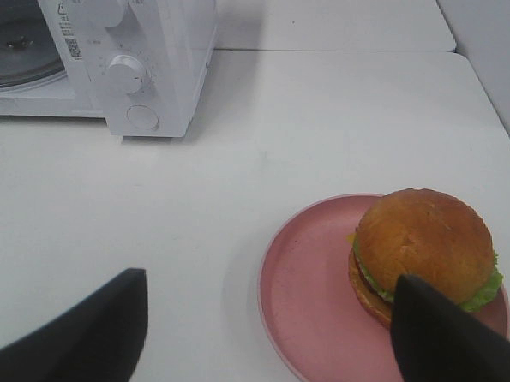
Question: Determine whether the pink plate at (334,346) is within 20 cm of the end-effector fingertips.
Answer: no

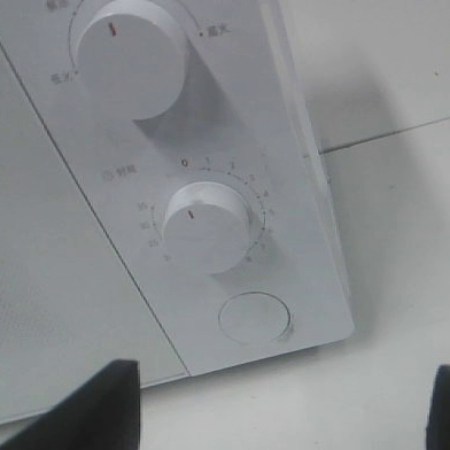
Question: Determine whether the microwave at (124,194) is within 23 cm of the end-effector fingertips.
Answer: yes

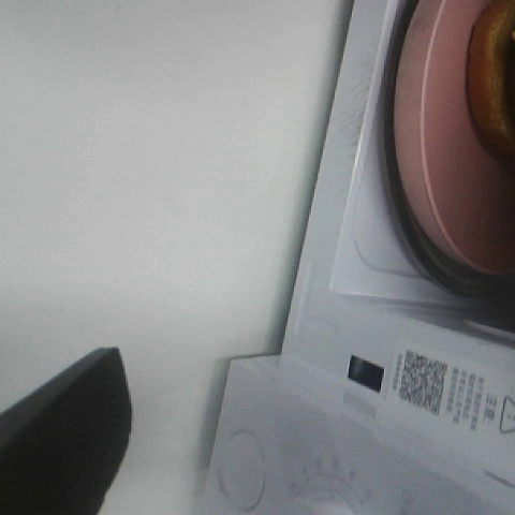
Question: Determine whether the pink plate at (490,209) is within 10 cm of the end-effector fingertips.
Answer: no

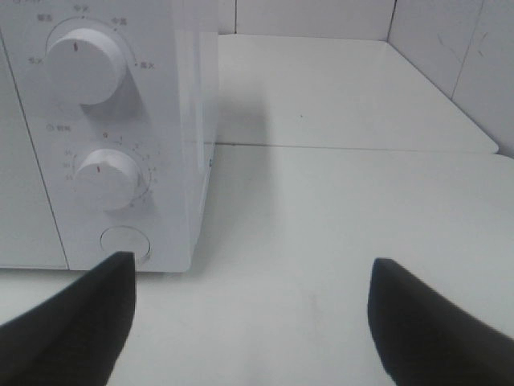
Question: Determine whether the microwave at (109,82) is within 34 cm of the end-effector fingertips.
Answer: yes

